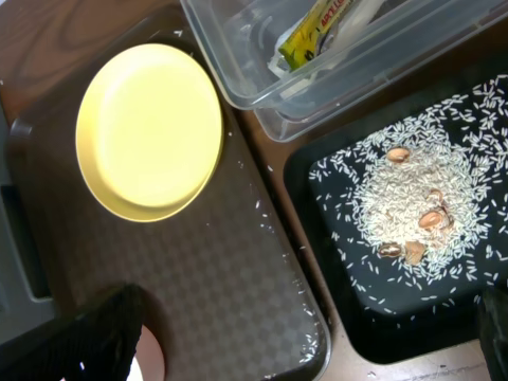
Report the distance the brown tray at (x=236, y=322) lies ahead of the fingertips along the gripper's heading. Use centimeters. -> 18.5
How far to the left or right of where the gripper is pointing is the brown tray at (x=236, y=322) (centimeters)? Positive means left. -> 7.0
